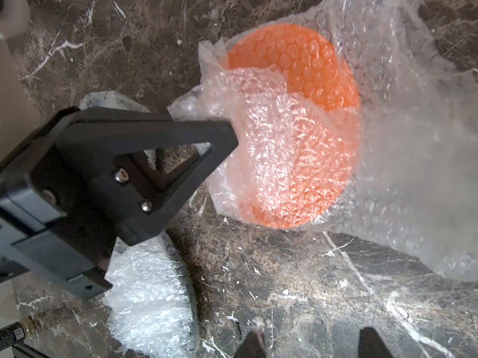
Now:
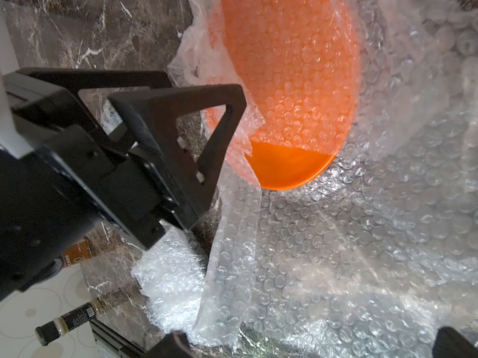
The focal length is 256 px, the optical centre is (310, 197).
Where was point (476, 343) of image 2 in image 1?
[450, 339]
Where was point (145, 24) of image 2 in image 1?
[141, 27]
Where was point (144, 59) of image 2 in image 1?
[134, 60]
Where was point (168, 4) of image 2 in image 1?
[170, 12]
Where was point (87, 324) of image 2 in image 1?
[9, 350]
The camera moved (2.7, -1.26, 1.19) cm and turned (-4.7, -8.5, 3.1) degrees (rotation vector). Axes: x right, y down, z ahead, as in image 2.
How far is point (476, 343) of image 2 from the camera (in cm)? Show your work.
Match in image 1: (450, 339)
Lens distortion: small, but non-square pixels can throw off triangulation
Estimated depth: about 16.9 cm
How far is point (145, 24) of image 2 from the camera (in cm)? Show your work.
Match in image 1: (141, 27)
Lens distortion: small, but non-square pixels can throw off triangulation
Estimated depth: about 28.1 cm
